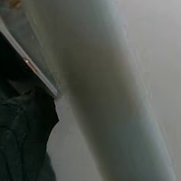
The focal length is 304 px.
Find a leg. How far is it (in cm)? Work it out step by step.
Position in the image: (76, 52)
Endpoints: (57, 71), (125, 43)
Size in pixels = sqrt((125 - 57)^2 + (71 - 43)^2) = 74 px
Actual size ≈ 2.3 cm
Distance = focal length * actual size / size in pixels = 304 * 2.3 / 74 = 9.4 cm
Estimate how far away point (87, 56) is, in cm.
9.2
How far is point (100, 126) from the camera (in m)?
0.101
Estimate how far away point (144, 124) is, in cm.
10.8
